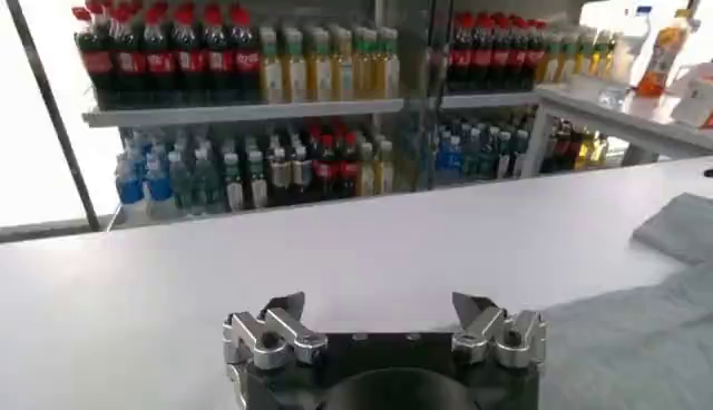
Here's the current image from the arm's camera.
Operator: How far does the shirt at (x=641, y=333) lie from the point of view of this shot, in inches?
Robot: 10.4 in
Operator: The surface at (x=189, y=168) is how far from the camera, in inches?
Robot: 42.4 in
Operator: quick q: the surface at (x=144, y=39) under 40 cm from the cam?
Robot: nope
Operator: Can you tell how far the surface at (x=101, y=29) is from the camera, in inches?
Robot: 35.4 in
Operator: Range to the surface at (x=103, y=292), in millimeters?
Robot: 281 mm
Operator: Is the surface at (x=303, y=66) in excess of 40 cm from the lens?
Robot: yep
